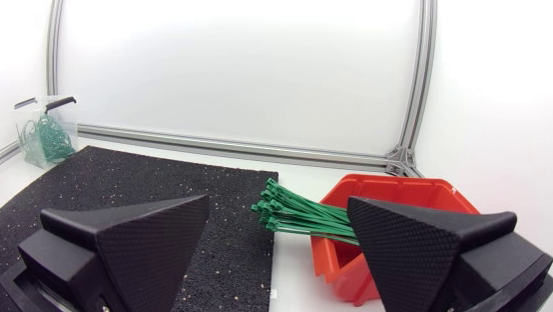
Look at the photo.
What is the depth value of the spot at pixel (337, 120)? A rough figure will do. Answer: ~61 cm.
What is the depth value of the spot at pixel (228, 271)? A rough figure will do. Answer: ~27 cm.
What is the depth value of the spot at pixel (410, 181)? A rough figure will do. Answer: ~31 cm.
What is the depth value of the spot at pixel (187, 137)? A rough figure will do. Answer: ~62 cm.
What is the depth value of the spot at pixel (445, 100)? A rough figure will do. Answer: ~43 cm.
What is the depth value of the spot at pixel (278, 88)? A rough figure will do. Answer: ~58 cm.
